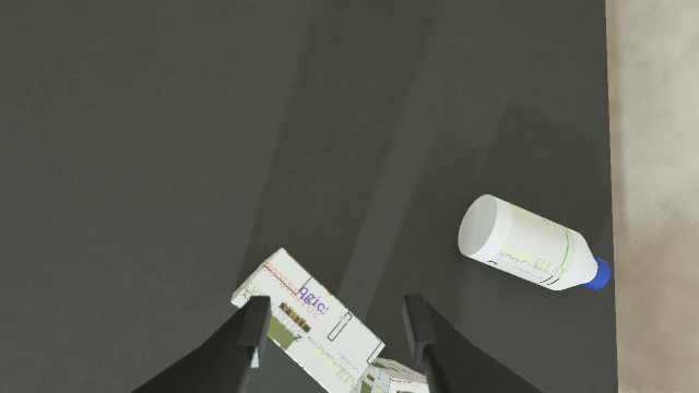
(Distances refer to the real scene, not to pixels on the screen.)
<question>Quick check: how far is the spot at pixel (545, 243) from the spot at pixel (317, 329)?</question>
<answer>~0.23 m</answer>
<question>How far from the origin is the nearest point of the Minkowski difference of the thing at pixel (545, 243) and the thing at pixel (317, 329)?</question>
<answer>~0.13 m</answer>
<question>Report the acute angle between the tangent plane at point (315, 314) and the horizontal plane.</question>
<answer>~0 deg</answer>
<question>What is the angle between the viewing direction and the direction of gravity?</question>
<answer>~19 deg</answer>
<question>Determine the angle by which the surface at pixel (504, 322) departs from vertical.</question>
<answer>~90 deg</answer>
